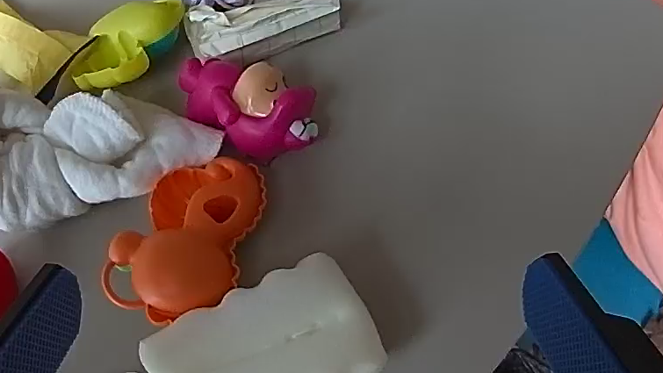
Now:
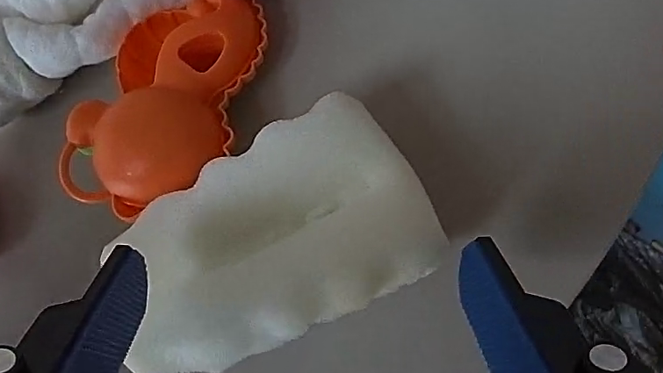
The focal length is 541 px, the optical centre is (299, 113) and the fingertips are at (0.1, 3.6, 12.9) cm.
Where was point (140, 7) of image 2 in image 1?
[171, 163]
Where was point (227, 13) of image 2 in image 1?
[240, 180]
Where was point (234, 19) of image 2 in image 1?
[244, 185]
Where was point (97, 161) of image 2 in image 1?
[135, 278]
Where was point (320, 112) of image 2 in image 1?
[307, 265]
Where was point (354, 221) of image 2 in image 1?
[326, 339]
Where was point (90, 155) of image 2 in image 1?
[127, 272]
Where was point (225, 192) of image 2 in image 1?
[238, 312]
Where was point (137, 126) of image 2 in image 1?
[169, 257]
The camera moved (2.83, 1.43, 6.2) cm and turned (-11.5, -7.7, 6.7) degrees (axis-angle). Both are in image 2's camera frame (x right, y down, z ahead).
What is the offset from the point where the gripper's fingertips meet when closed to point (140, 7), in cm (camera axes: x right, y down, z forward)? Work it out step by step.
In image 1: (171, 163)
Lens distortion: small
Corrected for the turn = (171, 163) rotated by (11.5, 7.7, -6.7) degrees = (246, 64)
Parallax in x = 246 - 140 = 106 px
Pixels from centre = 246 - 299 = -53 px
Depth = (focal length * move right - pixels from centre * move ahead) / parallax = (541 * 2.83 - (-53) * 6.2) / 106 = (1531.03 - (-328.6)) / 106 = 1859.63 / 106 = 17.5 cm
Right of the camera ≈ -5.4 cm
Down from the camera ≈ -3.6 cm
Offset = (right, down, depth) - fingertips = (-5.4, -3.6, 17.5) - (0.1, 3.6, 12.9) = (-5.5, -7.2, 4.6) cm
Would the fingertips close on that exact spot? no
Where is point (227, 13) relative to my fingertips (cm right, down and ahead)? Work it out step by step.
In image 1: (240, 180)
Lens distortion: small
Corrected for the turn = (240, 180) rotated by (11.5, 7.7, -6.7) degrees = (315, 73)
Parallax in x = 315 - 227 = 88 px
Pixels from centre = 315 - 299 = 16 px
Depth = (focal length * move right - pixels from centre * move ahead) / parallax = (541 * 2.83 - 16 * 6.2) / 88 = (1531.03 - 99.2) / 88 = 1431.83 / 88 = 16.3 cm
Right of the camera = (x - centre x) * depth / focal length = (227 - 299) * 16.3 / 541 = -2.2 cm
Down from the camera = (y - centre y) * depth / focal length = (13 - 113) * 16.3 / 541 = -3.0 cm
Offset = (right, down, depth) - fingertips = (-2.2, -3.0, 16.3) - (0.1, 3.6, 12.9) = (-2.3, -6.6, 3.4) cm
Would the fingertips close on that exact spot? no
